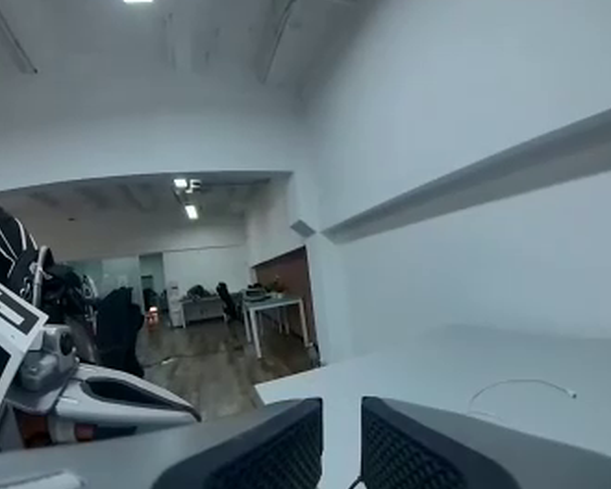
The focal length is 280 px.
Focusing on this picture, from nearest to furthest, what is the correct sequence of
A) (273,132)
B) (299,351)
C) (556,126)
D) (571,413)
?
1. (571,413)
2. (556,126)
3. (273,132)
4. (299,351)

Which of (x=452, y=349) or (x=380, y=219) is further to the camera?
(x=380, y=219)

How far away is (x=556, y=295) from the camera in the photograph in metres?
0.830

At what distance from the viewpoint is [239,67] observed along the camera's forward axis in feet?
9.336

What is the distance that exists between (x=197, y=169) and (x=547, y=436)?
2886 millimetres

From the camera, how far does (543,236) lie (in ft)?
2.907

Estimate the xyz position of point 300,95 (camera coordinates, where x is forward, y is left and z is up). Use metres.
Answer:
(3.035, 0.086, 1.711)

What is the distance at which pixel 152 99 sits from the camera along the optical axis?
2512 mm

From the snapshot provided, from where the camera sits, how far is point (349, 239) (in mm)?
2598

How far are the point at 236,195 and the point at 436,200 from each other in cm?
506.0

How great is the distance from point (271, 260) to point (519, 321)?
4.620 meters

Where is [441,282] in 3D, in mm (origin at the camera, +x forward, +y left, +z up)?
(1476, -784, -217)

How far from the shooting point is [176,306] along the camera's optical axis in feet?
17.961

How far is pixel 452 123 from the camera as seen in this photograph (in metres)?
1.130

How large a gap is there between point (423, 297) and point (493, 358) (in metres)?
0.893

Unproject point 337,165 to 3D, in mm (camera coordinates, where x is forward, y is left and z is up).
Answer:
(2304, -263, 667)

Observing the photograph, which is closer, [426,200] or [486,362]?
[486,362]

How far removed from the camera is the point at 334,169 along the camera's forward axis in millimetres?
2396

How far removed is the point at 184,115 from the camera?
2594 mm

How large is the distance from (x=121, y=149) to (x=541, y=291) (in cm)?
326.1

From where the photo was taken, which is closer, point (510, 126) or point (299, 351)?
point (510, 126)

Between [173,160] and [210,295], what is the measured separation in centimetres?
373.1

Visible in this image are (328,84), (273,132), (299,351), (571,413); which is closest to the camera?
(571,413)
